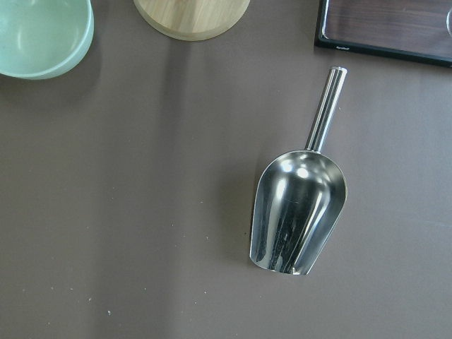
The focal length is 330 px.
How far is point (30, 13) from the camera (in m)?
0.379
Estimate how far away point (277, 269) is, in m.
0.381
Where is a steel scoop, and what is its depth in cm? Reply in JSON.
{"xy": [300, 212], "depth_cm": 37.1}
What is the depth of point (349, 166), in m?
0.398
